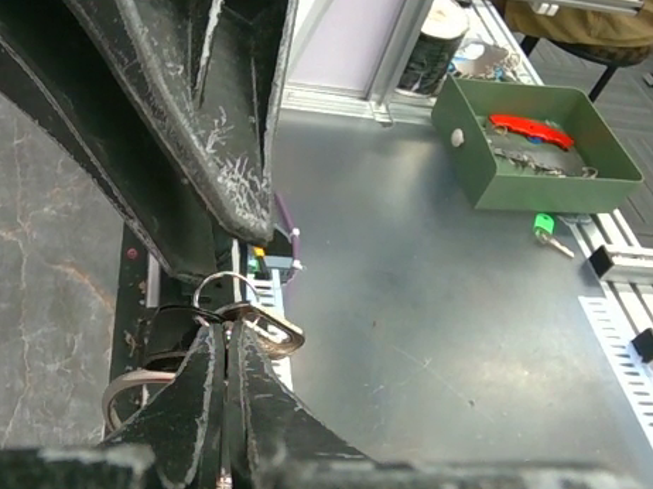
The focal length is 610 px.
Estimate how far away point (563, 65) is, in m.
2.506
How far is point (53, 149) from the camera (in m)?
0.668
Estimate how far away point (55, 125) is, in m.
0.161
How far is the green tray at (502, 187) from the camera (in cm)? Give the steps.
Real size ≈ 22.8 cm
Edge pixels: (443, 140), (629, 158)
Size in the image = √((629 − 443)² + (158 − 140)²) = 187 px
Distance from the camera = focal length × real size ÷ size in the image = 610 × 22.8 ÷ 187 = 74.4 cm
